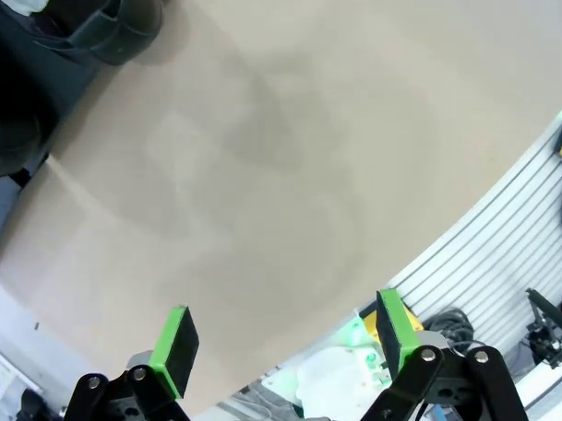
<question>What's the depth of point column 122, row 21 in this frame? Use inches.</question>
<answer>~5.6 inches</answer>
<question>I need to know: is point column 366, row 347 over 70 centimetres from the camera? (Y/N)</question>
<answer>N</answer>
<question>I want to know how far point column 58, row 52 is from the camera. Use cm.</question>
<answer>~14.9 centimetres</answer>
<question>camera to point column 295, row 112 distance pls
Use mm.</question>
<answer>~311 millimetres</answer>
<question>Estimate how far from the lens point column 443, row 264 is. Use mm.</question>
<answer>~530 millimetres</answer>
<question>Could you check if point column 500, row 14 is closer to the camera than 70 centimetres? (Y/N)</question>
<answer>Y</answer>
